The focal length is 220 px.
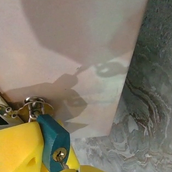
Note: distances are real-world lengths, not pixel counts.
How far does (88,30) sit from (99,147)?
0.278 m

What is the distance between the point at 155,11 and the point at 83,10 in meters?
0.112

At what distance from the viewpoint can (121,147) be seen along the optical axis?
0.255m

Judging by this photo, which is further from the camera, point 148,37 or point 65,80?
point 148,37

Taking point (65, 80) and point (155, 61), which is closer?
point (65, 80)

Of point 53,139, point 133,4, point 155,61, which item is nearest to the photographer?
point 133,4

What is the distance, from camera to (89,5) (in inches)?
3.02

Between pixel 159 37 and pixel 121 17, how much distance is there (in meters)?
0.096

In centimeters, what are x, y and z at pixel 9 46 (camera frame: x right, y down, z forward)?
(-3.1, -1.6, 8.6)

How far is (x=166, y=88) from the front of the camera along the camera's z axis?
0.165 m

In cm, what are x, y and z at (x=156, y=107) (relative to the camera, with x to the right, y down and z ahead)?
(5.8, 1.8, 18.0)

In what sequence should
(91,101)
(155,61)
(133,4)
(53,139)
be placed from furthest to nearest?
(155,61) > (91,101) > (53,139) > (133,4)

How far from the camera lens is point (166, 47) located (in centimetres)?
16.2

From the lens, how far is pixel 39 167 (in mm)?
113

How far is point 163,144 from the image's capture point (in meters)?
0.174

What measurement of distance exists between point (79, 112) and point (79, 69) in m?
0.053

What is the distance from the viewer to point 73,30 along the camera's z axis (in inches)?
3.36

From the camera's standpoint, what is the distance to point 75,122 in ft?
0.554

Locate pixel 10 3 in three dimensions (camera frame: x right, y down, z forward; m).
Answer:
(-0.025, -0.027, 0.070)

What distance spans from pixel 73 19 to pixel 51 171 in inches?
3.03

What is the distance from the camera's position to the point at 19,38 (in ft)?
0.274

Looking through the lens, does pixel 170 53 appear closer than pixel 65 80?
No

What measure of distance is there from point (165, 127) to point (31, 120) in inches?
4.12
